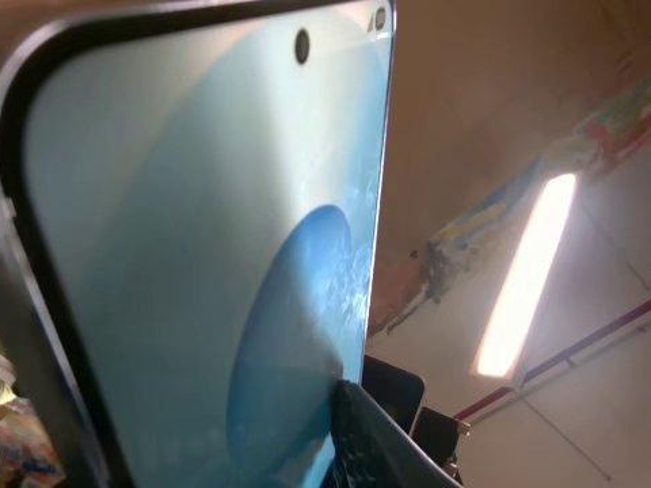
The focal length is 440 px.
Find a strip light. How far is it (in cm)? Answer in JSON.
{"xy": [516, 305], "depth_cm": 187.1}
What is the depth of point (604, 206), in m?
2.110
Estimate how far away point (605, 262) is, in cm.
202.4
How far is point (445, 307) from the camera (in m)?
2.708
